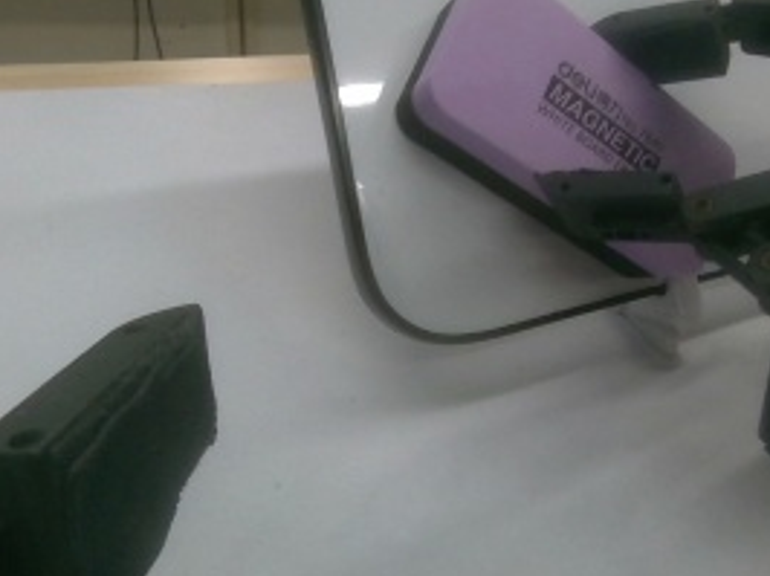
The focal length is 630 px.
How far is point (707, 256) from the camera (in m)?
0.159
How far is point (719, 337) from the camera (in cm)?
26.0
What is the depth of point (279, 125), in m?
0.346
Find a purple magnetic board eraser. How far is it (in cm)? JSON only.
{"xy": [528, 102], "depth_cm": 18.0}
